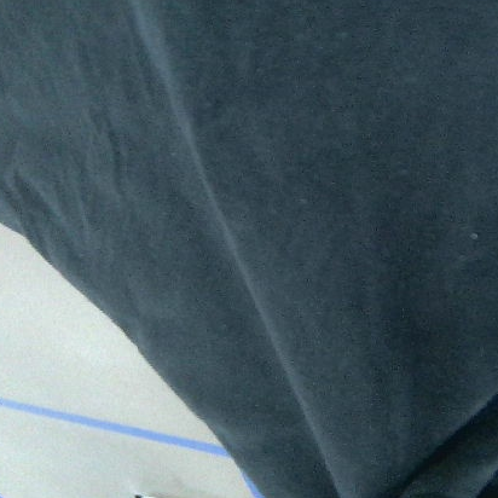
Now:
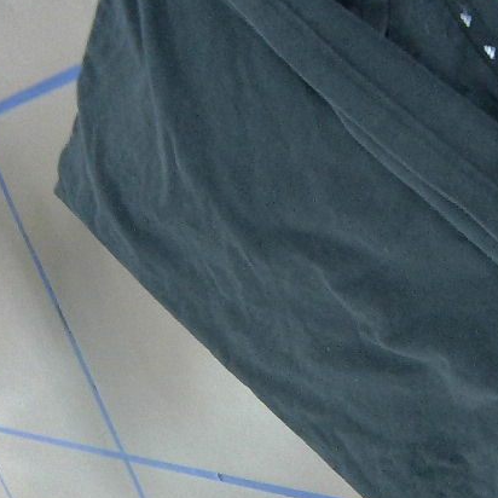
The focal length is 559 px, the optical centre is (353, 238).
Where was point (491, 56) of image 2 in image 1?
out of view
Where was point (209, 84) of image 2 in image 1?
out of view
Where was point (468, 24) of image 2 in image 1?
out of view
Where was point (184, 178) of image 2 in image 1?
out of view
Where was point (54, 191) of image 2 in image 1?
out of view
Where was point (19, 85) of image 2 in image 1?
out of view
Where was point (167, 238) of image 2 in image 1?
out of view
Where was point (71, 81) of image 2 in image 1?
out of view
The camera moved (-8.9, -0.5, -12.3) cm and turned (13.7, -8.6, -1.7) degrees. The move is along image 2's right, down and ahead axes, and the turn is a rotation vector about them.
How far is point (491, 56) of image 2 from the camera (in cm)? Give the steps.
Same point in image 1: out of view, so can't triangulate
Estimated depth ≈ 28.1 cm
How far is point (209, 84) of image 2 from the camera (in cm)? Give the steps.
Same point in image 1: out of view, so can't triangulate
Estimated depth ≈ 37.7 cm
